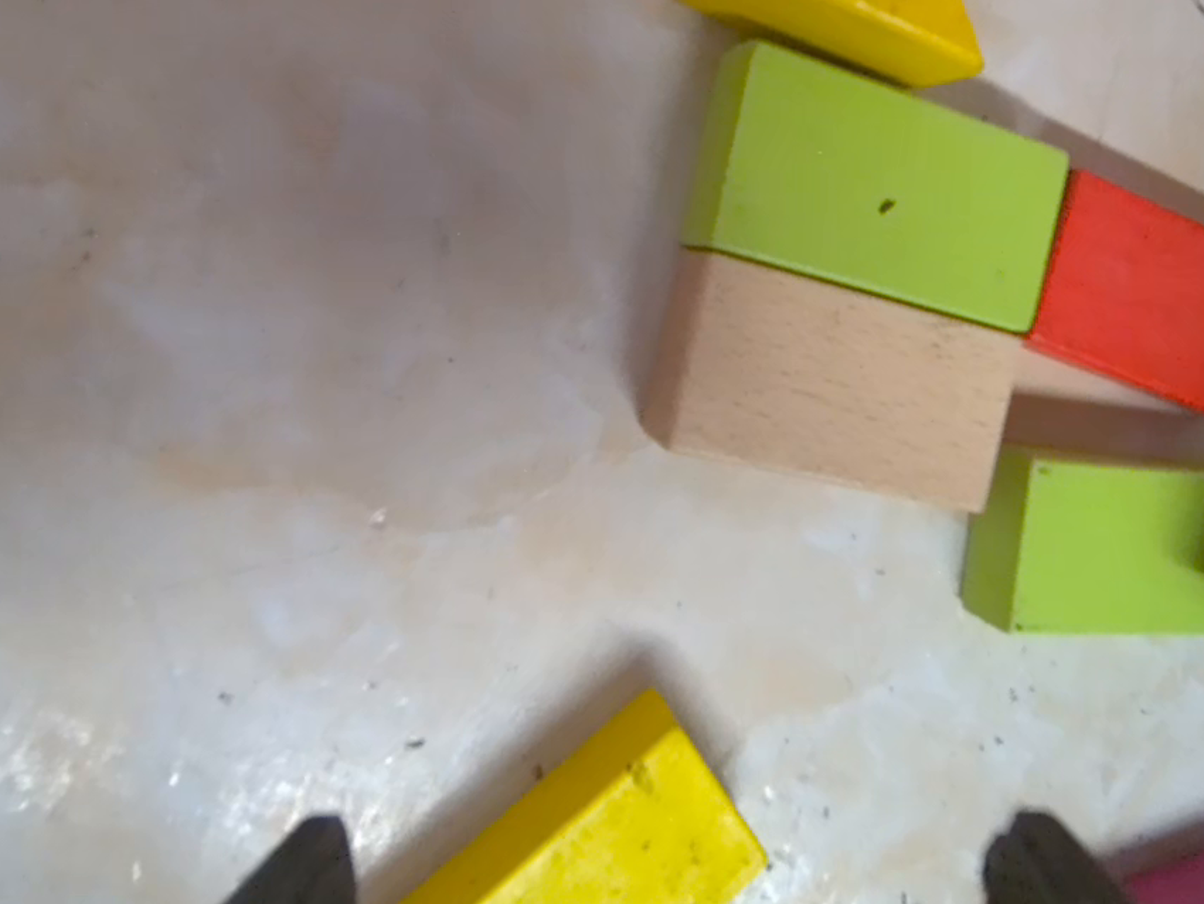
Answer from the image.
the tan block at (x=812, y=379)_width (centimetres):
2.8
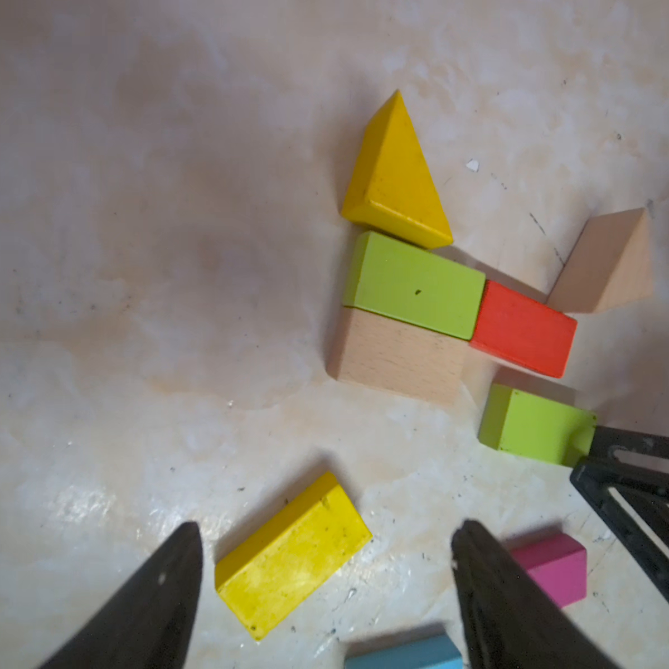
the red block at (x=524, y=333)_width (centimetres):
3.0
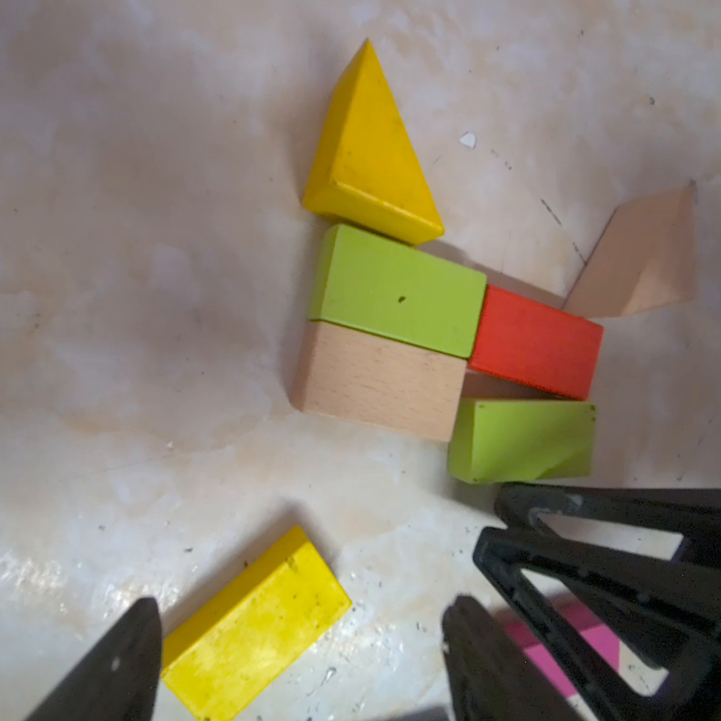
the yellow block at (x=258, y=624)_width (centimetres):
3.3
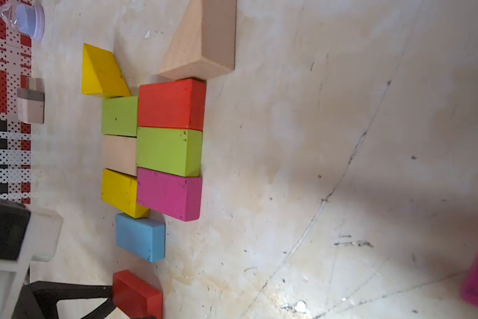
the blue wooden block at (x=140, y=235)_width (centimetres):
3.1
